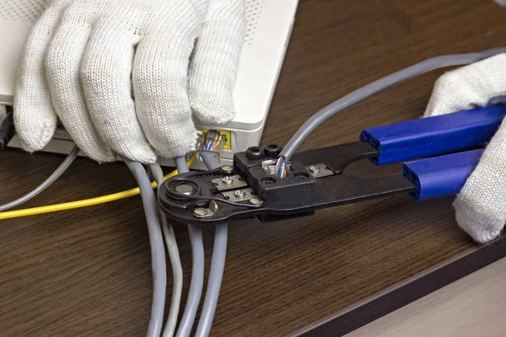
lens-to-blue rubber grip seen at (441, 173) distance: 61.7 cm
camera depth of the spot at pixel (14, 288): 59.2 cm
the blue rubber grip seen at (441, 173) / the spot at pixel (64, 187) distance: 25.3 cm
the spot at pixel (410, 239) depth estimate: 63.6 cm
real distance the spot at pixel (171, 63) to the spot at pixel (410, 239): 19.2 cm
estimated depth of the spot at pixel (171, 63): 60.8 cm
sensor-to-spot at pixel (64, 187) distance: 66.5 cm
